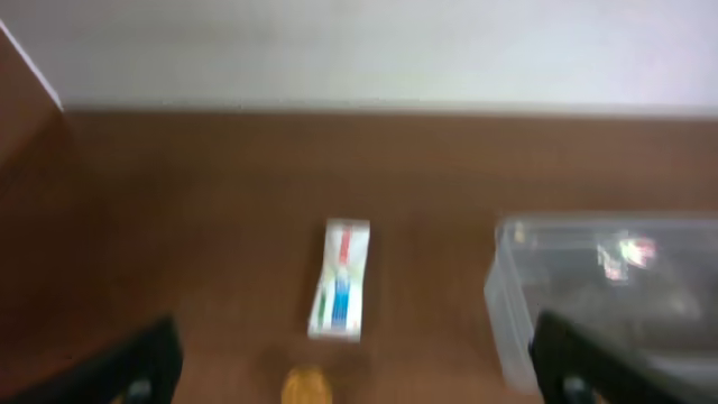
Tell me the along-axis distance from the gripper's tips to the container @ (619, 271). Give it in m. Just the number. 0.267
Sideways move to line up with the container @ (619, 271), please. Give it in m. Just the number. Use signs: + is right. +0.298
